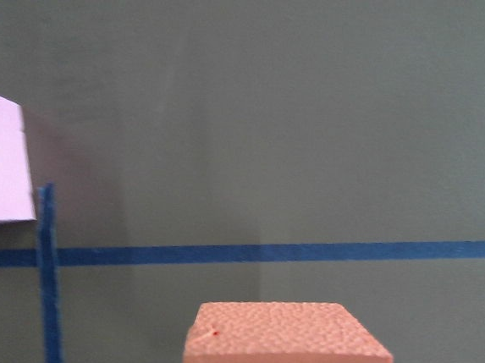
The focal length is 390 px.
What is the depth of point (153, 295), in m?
0.22
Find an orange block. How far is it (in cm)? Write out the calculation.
Pixel: (253, 353)
Endpoints: (184, 354), (390, 354)
Apparent span = 390 - 184 = 206 px
True span ≈ 5.6 cm
Distance = focal length · true span / apparent span = 390 · 5.6 / 206 = 10.6 cm
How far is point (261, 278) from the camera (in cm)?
22.1
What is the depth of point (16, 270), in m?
0.21
